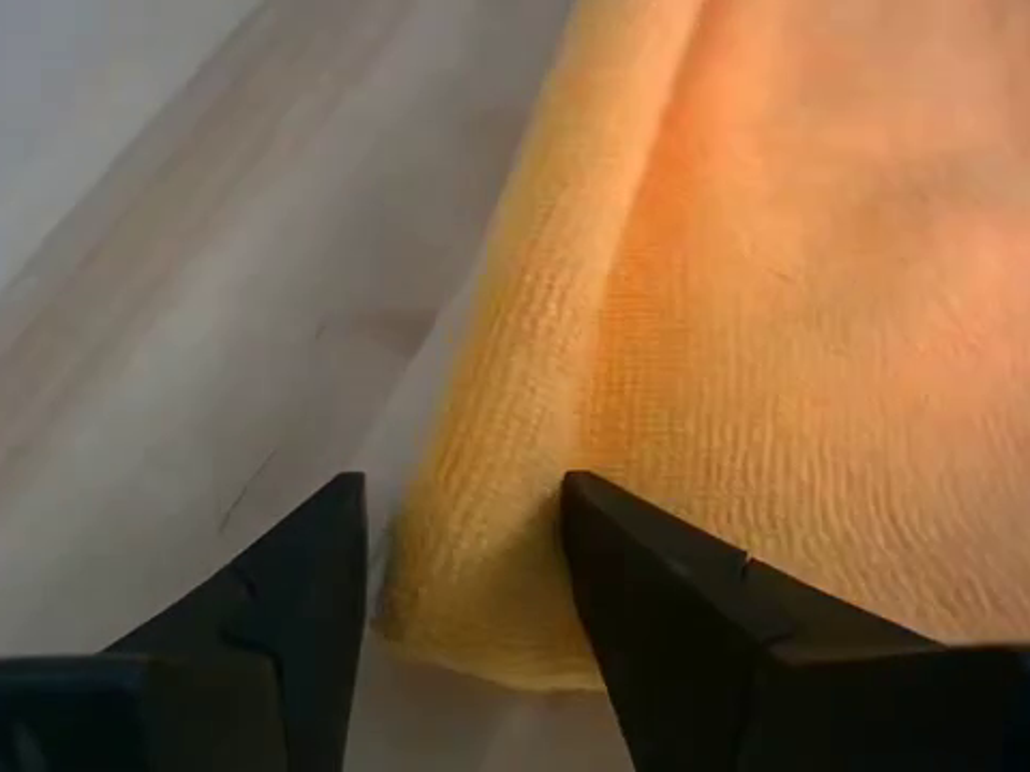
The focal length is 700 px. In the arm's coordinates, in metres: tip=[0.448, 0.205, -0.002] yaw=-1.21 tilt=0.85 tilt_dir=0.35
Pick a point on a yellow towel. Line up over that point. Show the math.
Yellow towel: pixel (788, 329)
Spot straight below the gripper: (481, 500)
Gap right in the picture ≈ 0.057 m
Gap up in the picture ≈ 0.032 m
Picture right, in the arm's axes = (cos(yaw), sin(yaw)) = (cos(-1.21), sin(-1.21)) = (0.353, -0.936)
Picture up, in the arm's axes = (-sin(yaw), cos(yaw)) = (0.936, 0.353)
Move = gap right · picture right + gap up · picture up = 0.057 · (0.353, -0.936) + 0.032 · (0.936, 0.353) = (0.050, -0.042) m
Goal = tip + move = (0.448, 0.205) + (0.050, -0.042) = (0.498, 0.163) m
Distance to move = √(0.050² + (-0.042)²) = 0.065 m
Lined up before the move (within 0.02 m)? 0.065 ≥ 0.02, so no
